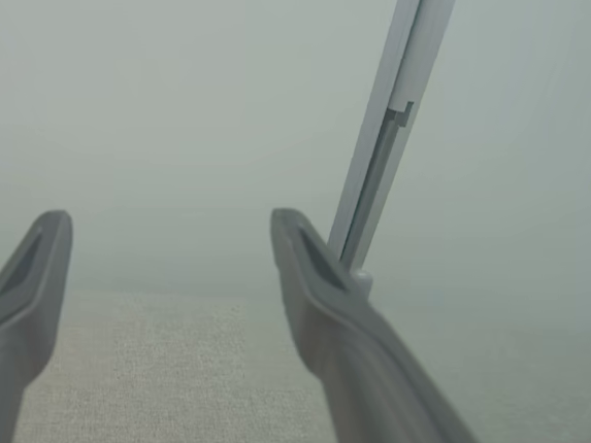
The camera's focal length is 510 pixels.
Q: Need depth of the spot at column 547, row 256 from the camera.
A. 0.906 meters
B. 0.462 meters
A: A
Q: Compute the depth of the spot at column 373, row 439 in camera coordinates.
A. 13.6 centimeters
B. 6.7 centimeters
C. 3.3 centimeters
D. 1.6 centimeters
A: B
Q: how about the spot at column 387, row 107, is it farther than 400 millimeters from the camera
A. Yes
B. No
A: A
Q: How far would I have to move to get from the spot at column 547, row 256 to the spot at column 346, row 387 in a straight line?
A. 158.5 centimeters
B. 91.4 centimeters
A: B
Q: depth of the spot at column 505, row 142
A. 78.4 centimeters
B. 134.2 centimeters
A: A
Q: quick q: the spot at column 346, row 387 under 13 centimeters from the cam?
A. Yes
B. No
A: A
